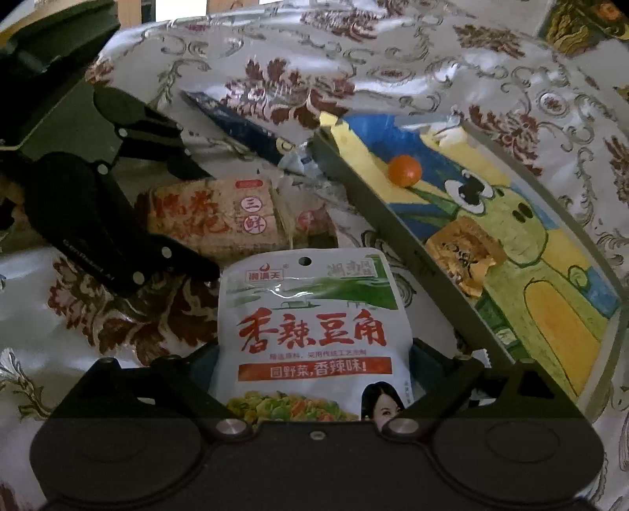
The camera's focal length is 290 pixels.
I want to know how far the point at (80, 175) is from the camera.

0.110m.

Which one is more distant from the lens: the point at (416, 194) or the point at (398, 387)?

The point at (416, 194).

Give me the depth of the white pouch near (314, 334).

0.121m.

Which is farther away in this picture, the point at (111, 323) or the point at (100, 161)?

The point at (111, 323).

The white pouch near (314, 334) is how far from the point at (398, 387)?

0.041m.

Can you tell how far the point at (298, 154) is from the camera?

0.262m.

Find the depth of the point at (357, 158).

0.276m.

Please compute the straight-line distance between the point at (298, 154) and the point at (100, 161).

0.180m.

